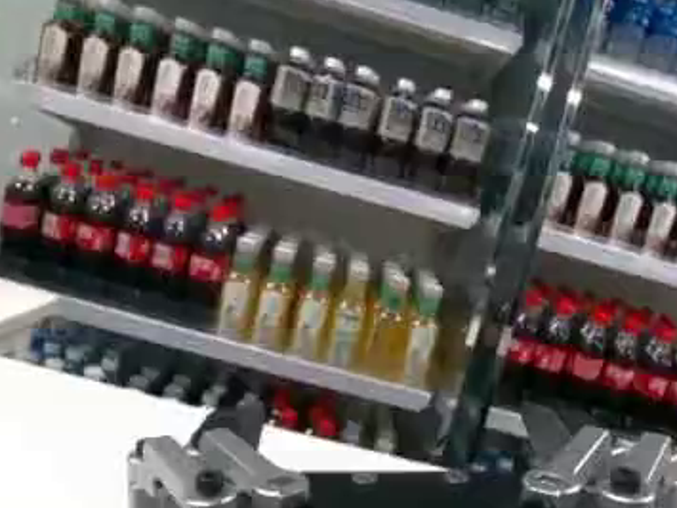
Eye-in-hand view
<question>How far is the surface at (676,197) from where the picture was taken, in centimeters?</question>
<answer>Around 122.1 cm.</answer>
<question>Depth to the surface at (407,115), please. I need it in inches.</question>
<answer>Around 46.9 in.</answer>
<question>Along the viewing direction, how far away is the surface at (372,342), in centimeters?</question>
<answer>Around 119.5 cm.</answer>
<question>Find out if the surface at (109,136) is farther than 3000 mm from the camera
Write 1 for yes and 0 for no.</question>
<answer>0</answer>
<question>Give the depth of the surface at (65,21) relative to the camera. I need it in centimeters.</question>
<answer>Around 116.9 cm.</answer>
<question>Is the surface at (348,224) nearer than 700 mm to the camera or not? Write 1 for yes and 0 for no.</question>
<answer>0</answer>
